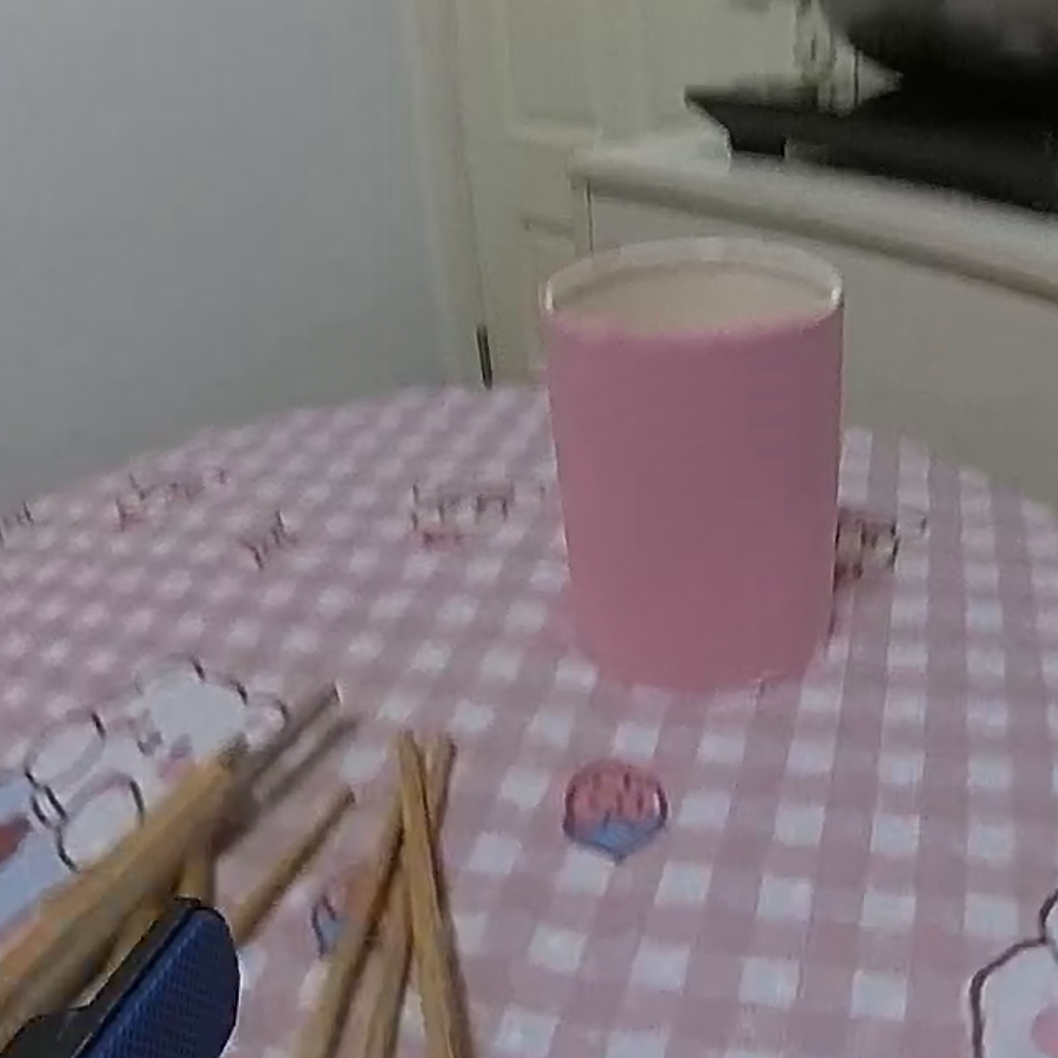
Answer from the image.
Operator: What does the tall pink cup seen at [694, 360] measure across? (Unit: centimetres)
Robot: 7.5 centimetres
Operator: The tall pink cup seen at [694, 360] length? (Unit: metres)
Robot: 0.134 metres
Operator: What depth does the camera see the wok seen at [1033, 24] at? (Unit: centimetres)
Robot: 49.5 centimetres
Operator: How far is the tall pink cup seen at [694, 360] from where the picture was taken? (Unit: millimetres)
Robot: 235 millimetres
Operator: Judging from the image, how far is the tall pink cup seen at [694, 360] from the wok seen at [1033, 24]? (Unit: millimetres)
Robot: 443 millimetres
